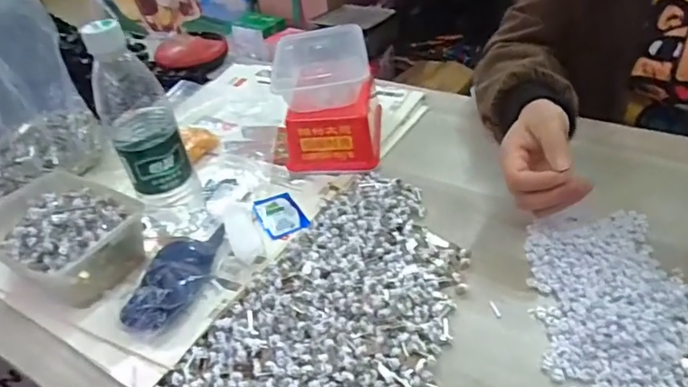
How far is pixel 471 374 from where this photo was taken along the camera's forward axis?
40.7cm

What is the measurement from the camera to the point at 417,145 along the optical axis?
65.9cm

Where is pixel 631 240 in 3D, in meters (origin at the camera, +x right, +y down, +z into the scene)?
(0.276, 0.046, 0.494)

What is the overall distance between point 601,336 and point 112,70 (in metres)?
0.47

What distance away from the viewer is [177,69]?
879 mm

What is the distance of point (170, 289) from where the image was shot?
0.46m

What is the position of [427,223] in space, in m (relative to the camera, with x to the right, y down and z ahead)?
(0.090, 0.032, 0.552)

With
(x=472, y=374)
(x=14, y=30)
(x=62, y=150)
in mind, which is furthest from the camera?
(x=62, y=150)

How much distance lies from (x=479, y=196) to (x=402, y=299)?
0.570 feet

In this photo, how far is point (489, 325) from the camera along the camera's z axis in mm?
443

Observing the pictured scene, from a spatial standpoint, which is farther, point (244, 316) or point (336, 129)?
point (336, 129)

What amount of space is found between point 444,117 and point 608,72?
239 millimetres

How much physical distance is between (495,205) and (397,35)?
65.73 inches

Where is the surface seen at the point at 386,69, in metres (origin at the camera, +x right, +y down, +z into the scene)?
(0.159, -0.471, 1.949)

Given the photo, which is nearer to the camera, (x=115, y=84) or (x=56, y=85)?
(x=115, y=84)

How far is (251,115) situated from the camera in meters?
0.76

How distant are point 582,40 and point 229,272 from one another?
57.0cm

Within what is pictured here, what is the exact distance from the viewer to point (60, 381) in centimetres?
43.2

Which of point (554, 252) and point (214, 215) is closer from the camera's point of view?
point (554, 252)

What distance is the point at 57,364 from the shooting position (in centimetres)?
44.2

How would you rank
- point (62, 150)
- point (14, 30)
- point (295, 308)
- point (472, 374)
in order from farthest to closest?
point (62, 150), point (14, 30), point (295, 308), point (472, 374)

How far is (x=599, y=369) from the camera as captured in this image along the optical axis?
0.40m

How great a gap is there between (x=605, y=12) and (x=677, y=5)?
85 mm
